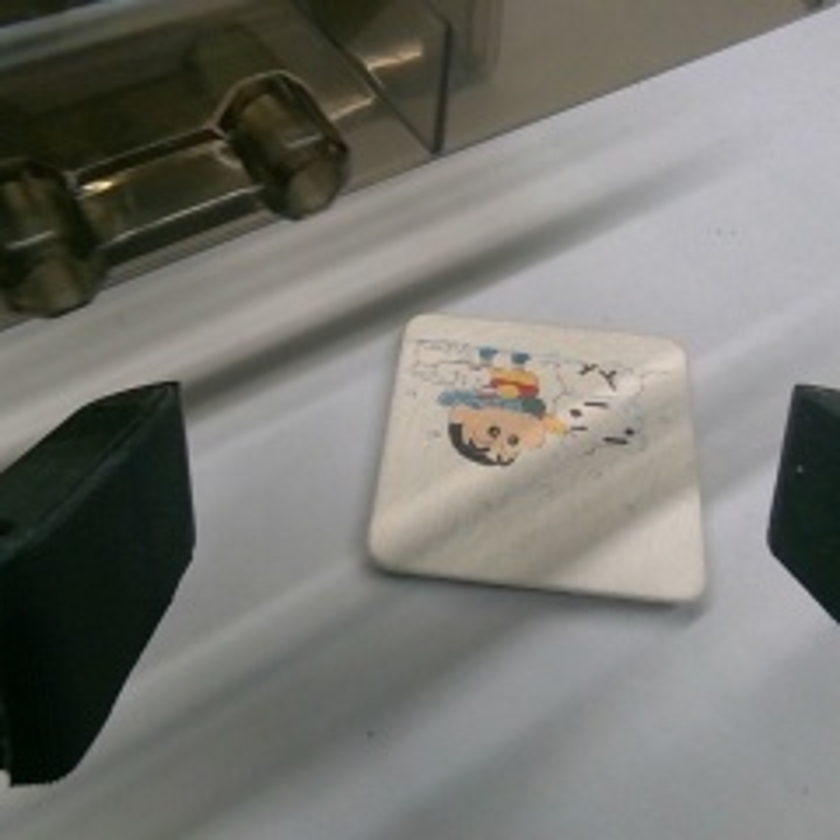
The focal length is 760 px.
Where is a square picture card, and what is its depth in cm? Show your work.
Pixel: (540, 456)
Endpoints: (387, 440), (697, 474)
Apparent size = √((697 - 387)² + (474 - 440)²) = 312 px
Actual size ≈ 5.8 cm
Depth = focal length × actual size / apparent size = 760 × 5.8 / 312 = 14.1 cm
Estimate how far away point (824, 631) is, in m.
0.127
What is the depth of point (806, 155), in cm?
19.9
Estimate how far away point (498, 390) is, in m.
0.149
